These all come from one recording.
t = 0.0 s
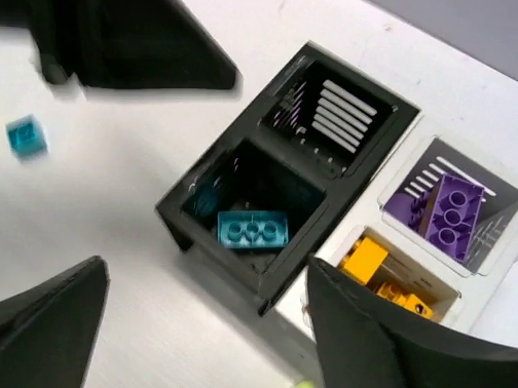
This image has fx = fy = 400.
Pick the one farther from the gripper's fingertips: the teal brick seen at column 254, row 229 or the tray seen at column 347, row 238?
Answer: teal brick
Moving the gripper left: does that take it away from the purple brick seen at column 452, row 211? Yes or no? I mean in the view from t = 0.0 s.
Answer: Yes.
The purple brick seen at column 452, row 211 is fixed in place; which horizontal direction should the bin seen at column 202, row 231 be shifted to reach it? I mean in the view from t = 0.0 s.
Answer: right
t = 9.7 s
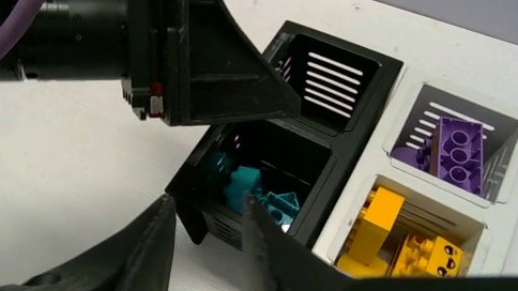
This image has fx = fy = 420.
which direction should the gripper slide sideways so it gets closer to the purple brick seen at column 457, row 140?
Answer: right
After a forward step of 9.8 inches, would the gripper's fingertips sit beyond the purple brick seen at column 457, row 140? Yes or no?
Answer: Yes.
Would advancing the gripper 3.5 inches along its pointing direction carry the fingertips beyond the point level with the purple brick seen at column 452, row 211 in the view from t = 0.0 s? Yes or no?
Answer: No.
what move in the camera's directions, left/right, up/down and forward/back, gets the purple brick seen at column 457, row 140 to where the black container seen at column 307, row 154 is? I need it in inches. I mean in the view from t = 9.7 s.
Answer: left: 5 / down: 0 / back: 0
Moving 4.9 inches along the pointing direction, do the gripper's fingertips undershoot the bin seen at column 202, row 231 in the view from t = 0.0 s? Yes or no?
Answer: No.
